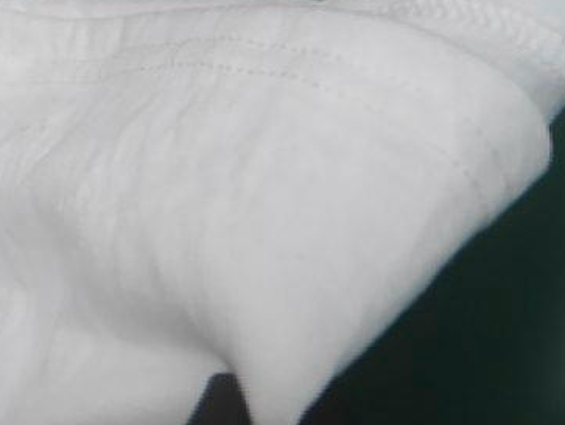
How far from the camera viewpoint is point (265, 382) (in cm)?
11.3

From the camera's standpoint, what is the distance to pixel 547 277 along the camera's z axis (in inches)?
6.69

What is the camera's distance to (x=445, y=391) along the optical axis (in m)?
0.17

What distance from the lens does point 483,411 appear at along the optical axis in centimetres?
16.9

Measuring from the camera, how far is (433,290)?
0.595 ft

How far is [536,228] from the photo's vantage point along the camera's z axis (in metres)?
0.17

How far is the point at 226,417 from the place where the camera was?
0.10 m

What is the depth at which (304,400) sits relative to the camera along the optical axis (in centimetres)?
10.5

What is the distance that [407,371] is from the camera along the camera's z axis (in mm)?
180
